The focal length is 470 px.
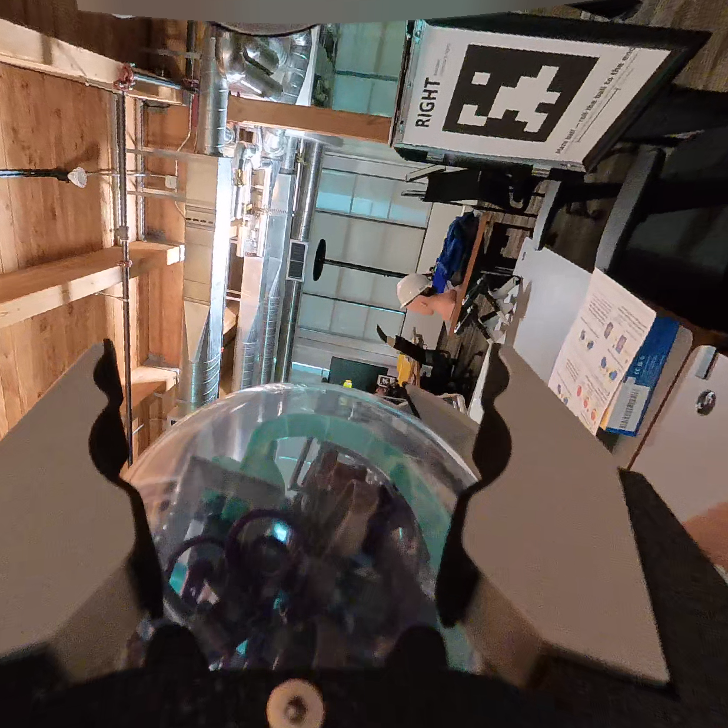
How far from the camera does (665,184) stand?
3.228 feet

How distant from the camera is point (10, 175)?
2473mm

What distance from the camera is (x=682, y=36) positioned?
0.584m

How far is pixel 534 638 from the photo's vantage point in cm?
6.3

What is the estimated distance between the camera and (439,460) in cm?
15.7

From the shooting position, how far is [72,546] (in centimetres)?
6.4

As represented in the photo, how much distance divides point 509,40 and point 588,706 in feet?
2.295

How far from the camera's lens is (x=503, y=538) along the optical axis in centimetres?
7.6

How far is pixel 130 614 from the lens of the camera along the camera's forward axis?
6.4 centimetres

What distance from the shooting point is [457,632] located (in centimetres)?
7.5

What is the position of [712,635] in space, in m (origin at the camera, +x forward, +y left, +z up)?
(0.067, -0.044, -0.036)

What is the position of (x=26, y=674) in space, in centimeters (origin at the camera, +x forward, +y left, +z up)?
(5.0, 4.1, -3.7)

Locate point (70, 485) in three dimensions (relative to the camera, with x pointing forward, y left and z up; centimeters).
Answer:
(7.4, 5.1, -2.1)
